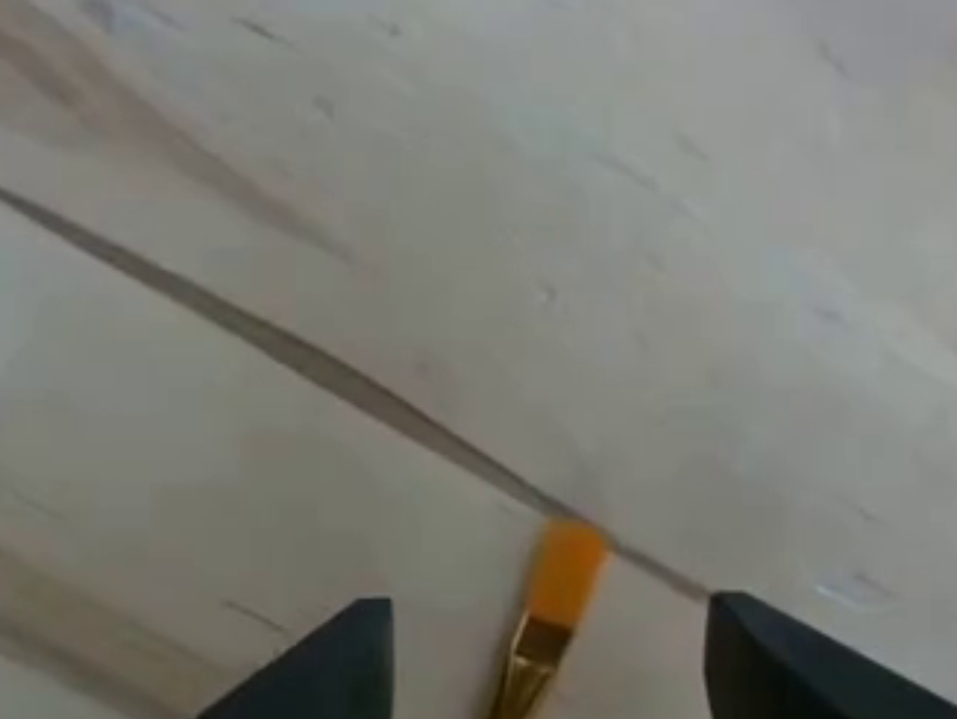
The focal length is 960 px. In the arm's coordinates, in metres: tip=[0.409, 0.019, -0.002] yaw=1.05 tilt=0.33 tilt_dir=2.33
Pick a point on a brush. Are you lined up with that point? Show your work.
Brush: pixel (573, 553)
Spot straight below the gripper: (563, 637)
Offset right in the picture ≈ 0.001 m
Offset up in the picture ≈ 0.011 m
Picture right, in the arm's axes = (cos(yaw), sin(yaw)) = (cos(1.05), sin(1.05)) = (0.498, 0.867)
Picture up, in the arm's axes = (-sin(yaw), cos(yaw)) = (-0.867, 0.498)
Move = offset right × picture right + offset up × picture up = 0.001 × (0.498, 0.867) + 0.011 × (-0.867, 0.498) = (-0.009, 0.006) m
Target = tip + move = (0.409, 0.019) + (-0.009, 0.006) = (0.400, 0.025) m
Length of the move = √((-0.009)² + 0.006²) = 0.011 m
Lined up (within 0.02 m)? 0.011 < 0.02, so yes
